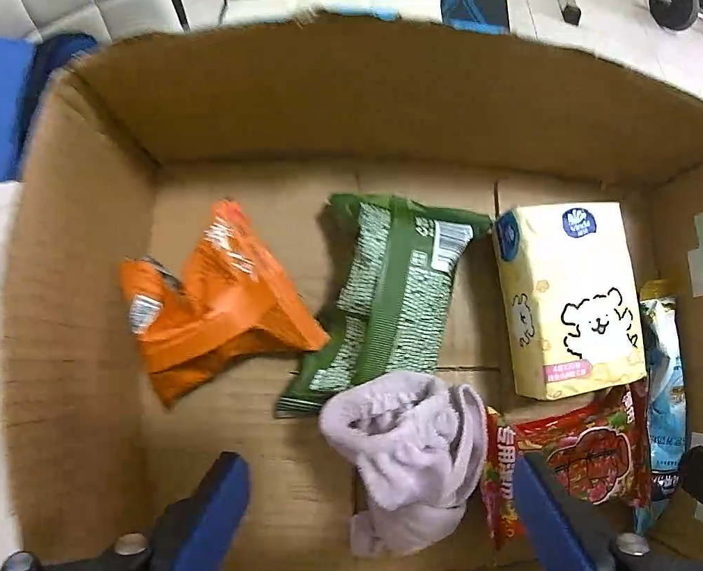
Prompt: What's the distance to the light-blue pouch @ (665, 383) from the camera position in centimeters?
Response: 19.0 centimeters

Prompt: Give me the range from the camera to the orange snack bag @ (216, 301). Report lengths in centimeters.
Response: 17.0 centimeters

Prompt: Distance of the green packet @ (389, 306) from the lens in centimeters?
Response: 18.1 centimeters

Prompt: i need the depth for the red packet @ (577, 459)
Report lengths in centimeters.
Response: 17.9 centimeters

Prompt: what depth is point (221, 264) at
Report lengths in centimeters.
Response: 17.5 centimeters

Prompt: Tell me the distance from the viewpoint to the cardboard box @ (83, 287). Report lengths in centimeters.
Response: 16.4 centimeters

Prompt: I want the one farther from the camera, the yellow tissue pack @ (567, 306) or the lilac fluffy cloth @ (410, 459).
Response: The yellow tissue pack

Prompt: camera to point (653, 365) distance pls
Report lengths in centimeters.
Response: 19.5 centimeters

